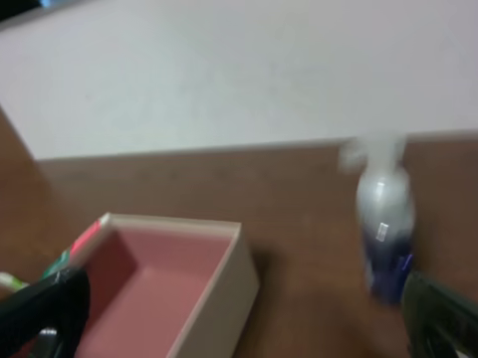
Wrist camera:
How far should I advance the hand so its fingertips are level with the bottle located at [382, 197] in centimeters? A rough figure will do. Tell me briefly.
The bottle located at [382, 197] is 17 cm ahead.
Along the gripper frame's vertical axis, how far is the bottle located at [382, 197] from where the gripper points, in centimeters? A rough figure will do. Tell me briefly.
The gripper should go 6 cm down.
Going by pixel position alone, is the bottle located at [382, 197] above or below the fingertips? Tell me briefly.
In the photo, the bottle located at [382, 197] is above the fingertips.
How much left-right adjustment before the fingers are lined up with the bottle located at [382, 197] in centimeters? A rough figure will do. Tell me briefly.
That's 12 cm right.
